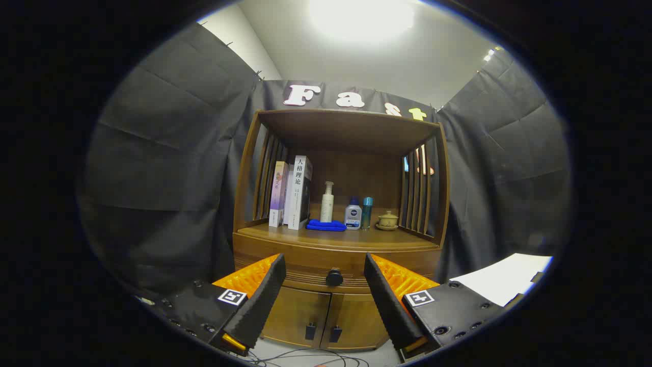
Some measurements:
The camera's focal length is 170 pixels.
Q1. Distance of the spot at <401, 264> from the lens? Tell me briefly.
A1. Seen from the camera, the spot at <401, 264> lies at a depth of 340 mm.

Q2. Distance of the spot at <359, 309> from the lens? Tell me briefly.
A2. Seen from the camera, the spot at <359, 309> lies at a depth of 320 mm.

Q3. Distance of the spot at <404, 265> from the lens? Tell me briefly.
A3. Seen from the camera, the spot at <404, 265> lies at a depth of 338 mm.

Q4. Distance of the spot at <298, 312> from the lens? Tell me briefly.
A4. Seen from the camera, the spot at <298, 312> lies at a depth of 324 mm.

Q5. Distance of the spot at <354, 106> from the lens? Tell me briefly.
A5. Seen from the camera, the spot at <354, 106> lies at a depth of 1291 mm.

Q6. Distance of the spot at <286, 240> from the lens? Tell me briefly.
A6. Seen from the camera, the spot at <286, 240> lies at a depth of 372 mm.

